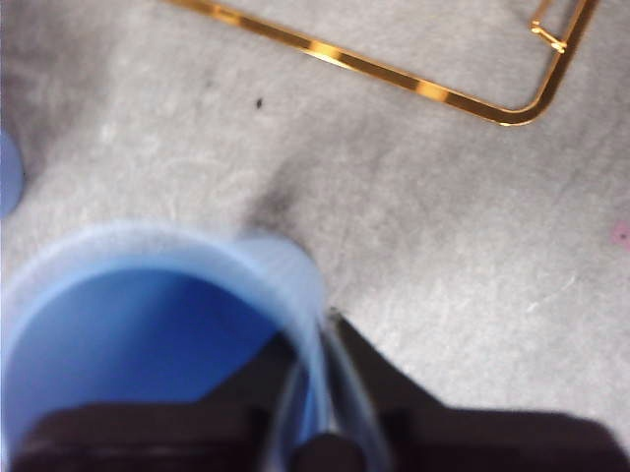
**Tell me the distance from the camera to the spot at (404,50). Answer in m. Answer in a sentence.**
The camera is 0.180 m from the spot at (404,50).

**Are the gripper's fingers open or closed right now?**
Closed, apparently on the container's rim.

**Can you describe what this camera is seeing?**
A black gripper at the bottom of the view is at the rim of a blue, cup-like container, which looks blurry because it is close to the camera. Behind it is a mottled grey surface with a shiny gold wire frame near the top. Part of another blue object shows at the left edge, and a small pink patch at the right.

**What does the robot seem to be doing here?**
It seems to be picking up or moving a blue cup-like container by its rim, perhaps to or from the gold wire frame.

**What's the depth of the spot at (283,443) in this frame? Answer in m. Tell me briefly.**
Around 0.086 m.

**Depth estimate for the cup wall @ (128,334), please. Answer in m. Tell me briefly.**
Approximately 0.153 m.

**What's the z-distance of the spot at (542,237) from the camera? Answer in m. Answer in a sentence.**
Its depth is about 0.183 m.

